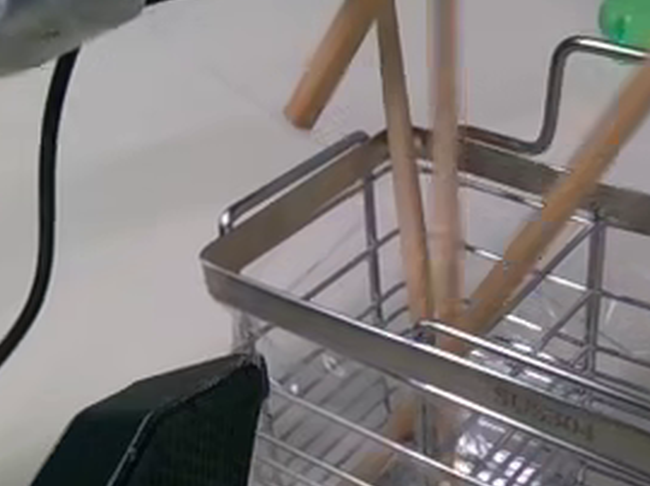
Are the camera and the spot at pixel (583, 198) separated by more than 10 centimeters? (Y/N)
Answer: Y.
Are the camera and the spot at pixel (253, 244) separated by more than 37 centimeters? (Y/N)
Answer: N.
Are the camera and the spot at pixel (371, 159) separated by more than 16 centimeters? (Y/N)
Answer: Y.
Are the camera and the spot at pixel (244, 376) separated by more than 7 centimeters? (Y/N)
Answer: Y.
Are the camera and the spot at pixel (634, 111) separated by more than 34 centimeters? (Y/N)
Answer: N.
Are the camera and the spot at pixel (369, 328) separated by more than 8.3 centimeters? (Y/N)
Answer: Y.
